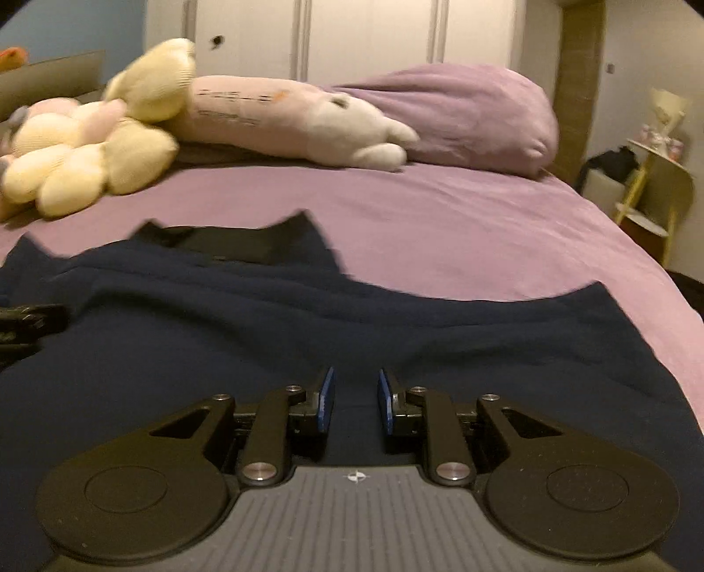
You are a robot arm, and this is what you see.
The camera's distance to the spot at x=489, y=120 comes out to 0.552 m.
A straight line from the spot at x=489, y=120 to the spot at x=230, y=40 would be 1.908 m long.
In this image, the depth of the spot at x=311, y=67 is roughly 1.606 m.
